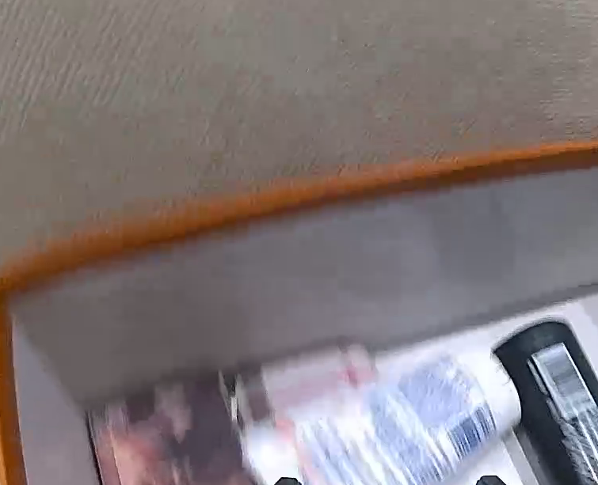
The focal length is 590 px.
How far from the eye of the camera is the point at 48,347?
7.32 inches

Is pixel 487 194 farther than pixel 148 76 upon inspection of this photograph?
Yes

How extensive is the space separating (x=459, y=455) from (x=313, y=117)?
0.451ft

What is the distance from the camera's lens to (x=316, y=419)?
0.223 meters

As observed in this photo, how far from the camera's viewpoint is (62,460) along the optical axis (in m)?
0.174

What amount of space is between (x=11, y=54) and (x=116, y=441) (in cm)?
14.3

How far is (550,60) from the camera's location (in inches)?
8.10

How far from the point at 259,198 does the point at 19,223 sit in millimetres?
81

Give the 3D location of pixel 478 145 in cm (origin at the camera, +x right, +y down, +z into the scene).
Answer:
(6.7, -3.9, 21.8)

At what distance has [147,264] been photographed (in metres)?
0.176

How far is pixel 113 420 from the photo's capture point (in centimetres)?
21.6

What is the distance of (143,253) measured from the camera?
17.1cm

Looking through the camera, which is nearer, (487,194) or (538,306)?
(487,194)

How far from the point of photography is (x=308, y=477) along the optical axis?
207mm

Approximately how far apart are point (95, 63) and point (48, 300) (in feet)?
0.235

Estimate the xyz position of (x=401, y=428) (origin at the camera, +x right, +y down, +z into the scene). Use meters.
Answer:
(0.039, 0.072, 0.219)

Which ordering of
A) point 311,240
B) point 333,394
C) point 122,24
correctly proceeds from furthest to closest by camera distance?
point 333,394 > point 311,240 > point 122,24

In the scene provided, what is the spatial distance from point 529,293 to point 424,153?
98 millimetres

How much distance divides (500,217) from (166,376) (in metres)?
0.142

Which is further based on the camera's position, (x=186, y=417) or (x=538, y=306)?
(x=538, y=306)

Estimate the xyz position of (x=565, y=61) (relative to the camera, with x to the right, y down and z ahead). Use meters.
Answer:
(0.099, -0.075, 0.208)

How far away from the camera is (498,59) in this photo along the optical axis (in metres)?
0.201

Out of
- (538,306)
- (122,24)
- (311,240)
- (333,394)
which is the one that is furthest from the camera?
(538,306)
